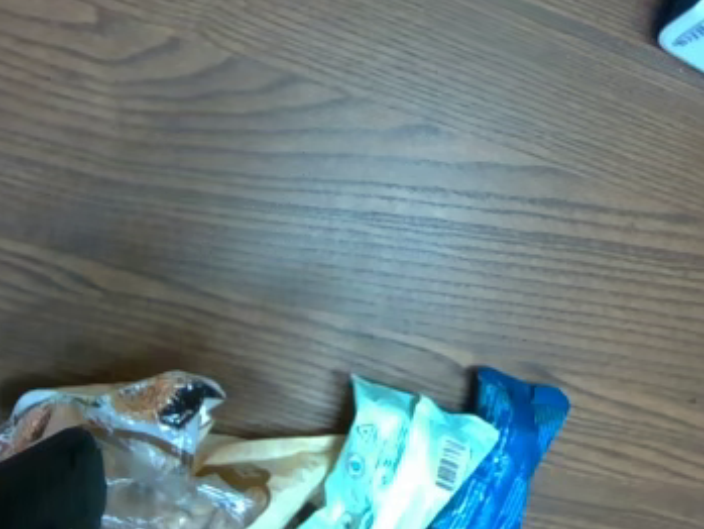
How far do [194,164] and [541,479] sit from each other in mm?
270

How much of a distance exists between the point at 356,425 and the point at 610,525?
19.4cm

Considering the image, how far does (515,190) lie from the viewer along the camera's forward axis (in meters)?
0.38

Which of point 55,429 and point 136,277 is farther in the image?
point 136,277

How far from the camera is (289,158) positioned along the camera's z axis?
36.1cm

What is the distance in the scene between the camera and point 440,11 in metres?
0.37

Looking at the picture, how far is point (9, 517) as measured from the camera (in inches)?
3.01

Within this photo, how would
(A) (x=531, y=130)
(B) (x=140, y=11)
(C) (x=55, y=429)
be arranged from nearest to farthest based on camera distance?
(C) (x=55, y=429)
(B) (x=140, y=11)
(A) (x=531, y=130)

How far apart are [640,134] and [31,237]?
35.0 cm

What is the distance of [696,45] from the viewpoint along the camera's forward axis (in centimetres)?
37.8

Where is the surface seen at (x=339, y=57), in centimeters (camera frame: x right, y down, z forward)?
(-0.6, -11.5, 36.5)

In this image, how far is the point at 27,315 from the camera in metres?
0.34

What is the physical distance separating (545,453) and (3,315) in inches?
11.91

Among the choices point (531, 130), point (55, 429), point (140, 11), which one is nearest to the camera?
point (55, 429)

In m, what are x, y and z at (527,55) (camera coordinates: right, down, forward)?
(0.107, -0.127, 0.382)

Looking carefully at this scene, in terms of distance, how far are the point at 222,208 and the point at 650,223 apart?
26.1 centimetres

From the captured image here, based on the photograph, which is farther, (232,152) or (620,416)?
(620,416)

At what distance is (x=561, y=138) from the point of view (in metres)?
0.39

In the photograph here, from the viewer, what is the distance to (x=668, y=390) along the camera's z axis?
0.40 m

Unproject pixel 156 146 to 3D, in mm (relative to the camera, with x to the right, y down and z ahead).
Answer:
(-99, -61, 350)

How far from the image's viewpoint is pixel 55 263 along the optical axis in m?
0.34

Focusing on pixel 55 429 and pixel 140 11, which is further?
pixel 140 11

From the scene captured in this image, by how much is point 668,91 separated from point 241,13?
0.27m
